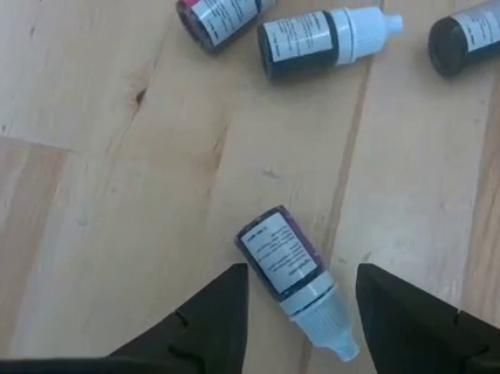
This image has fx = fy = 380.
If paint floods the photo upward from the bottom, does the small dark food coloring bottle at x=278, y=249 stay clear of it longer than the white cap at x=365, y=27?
No.
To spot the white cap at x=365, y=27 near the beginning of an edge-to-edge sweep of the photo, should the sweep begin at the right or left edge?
Right.
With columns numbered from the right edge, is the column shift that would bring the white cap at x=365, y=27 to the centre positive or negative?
Positive.
